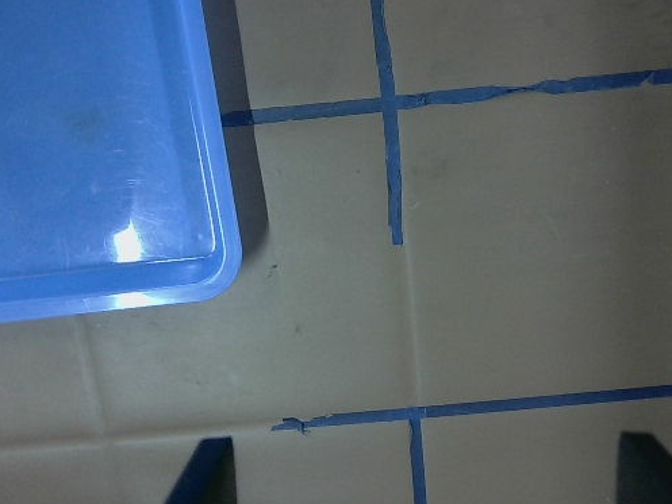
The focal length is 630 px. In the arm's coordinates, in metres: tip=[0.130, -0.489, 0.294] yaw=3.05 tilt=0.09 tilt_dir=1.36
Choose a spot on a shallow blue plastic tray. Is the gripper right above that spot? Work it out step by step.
Shallow blue plastic tray: at (85, 188)
Going straight down, the gripper lands at: (397, 226)
Gap right in the image ≈ -0.222 m
Gap up in the image ≈ 0.032 m
Image right, in the arm's axes = (cos(yaw), sin(yaw)) = (cos(3.05), sin(3.05)) = (-0.996, 0.091)
Image up, in the arm's axes = (-sin(yaw), cos(yaw)) = (-0.091, -0.996)
Move = gap right × image right + gap up × image up = -0.222 × (-0.996, 0.091) + 0.032 × (-0.091, -0.996) = (0.218, -0.052) m
Target = tip + move = (0.130, -0.489) + (0.218, -0.052) = (0.348, -0.541) m
Distance to move = √(0.218² + (-0.052)²) = 0.224 m
Lined up (within 0.02 m)? 0.224 ≥ 0.02, so no
